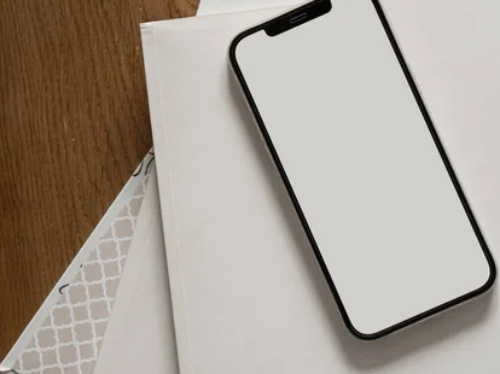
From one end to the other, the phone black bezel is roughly 0.146 m.
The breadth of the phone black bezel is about 0.069 m.
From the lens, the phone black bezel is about 0.540 m away.
